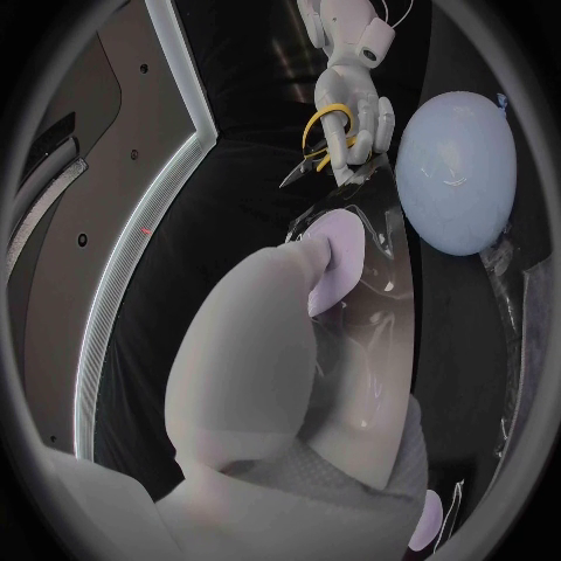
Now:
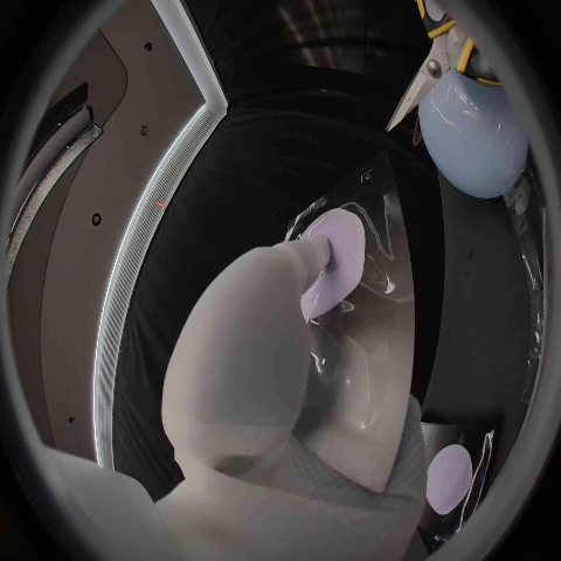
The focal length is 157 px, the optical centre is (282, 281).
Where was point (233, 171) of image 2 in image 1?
[218, 204]
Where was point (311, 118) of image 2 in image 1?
[296, 154]
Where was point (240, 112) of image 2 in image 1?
[229, 144]
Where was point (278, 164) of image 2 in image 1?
[263, 200]
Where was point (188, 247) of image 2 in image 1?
[172, 278]
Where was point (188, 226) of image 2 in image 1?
[173, 256]
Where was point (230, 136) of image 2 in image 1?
[218, 167]
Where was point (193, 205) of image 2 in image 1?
[178, 235]
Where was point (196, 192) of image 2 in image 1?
[182, 222]
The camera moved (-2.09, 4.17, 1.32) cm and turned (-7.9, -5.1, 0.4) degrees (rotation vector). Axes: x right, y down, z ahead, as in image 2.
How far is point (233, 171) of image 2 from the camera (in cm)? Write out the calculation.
Match in image 1: (218, 204)
Lens distortion: too large to triangulate
Estimated depth ≈ 95.1 cm
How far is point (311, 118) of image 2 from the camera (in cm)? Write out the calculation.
Match in image 1: (296, 154)
Lens distortion: too large to triangulate
Estimated depth ≈ 87.2 cm
